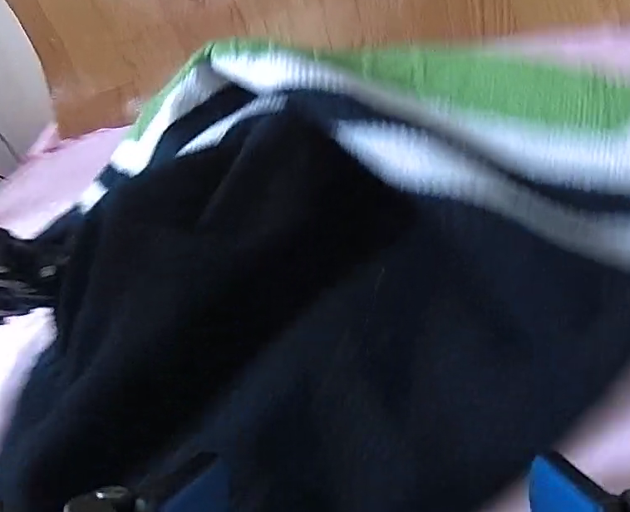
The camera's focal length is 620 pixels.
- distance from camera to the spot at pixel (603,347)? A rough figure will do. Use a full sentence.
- The camera sees the spot at pixel (603,347) at a depth of 18 cm.
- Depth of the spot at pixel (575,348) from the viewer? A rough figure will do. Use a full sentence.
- The spot at pixel (575,348) is at a depth of 19 cm.
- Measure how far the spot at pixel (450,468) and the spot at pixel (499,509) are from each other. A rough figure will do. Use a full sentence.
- The distance from the spot at pixel (450,468) to the spot at pixel (499,509) is 2 cm.
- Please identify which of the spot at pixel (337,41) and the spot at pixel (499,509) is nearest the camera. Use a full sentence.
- The spot at pixel (337,41) and the spot at pixel (499,509) differ in depth, and the closer of them is the spot at pixel (499,509).
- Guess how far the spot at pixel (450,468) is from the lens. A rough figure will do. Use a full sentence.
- From where the picture was taken, the spot at pixel (450,468) is about 18 cm away.
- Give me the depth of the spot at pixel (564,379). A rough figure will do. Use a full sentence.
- The camera is separated from the spot at pixel (564,379) by 18 cm.
